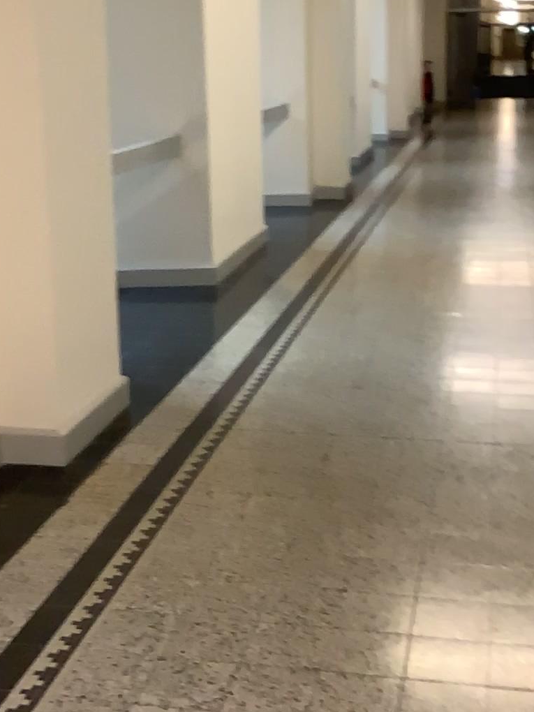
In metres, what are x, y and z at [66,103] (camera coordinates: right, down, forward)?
(-0.74, -0.93, 4.07)

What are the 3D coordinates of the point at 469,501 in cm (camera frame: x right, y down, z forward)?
(66, 47, 373)

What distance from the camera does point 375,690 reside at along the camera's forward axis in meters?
2.71

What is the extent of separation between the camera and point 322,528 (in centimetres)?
356

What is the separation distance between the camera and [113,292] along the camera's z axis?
4719 mm

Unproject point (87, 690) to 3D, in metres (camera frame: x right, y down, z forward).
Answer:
(-0.42, 0.78, 2.75)

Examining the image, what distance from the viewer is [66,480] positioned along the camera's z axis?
13.2 ft

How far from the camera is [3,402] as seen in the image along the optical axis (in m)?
4.09

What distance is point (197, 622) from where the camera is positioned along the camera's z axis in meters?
3.04

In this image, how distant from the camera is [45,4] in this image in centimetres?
382

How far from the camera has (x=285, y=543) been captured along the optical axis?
11.4 ft

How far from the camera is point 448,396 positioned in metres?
4.71
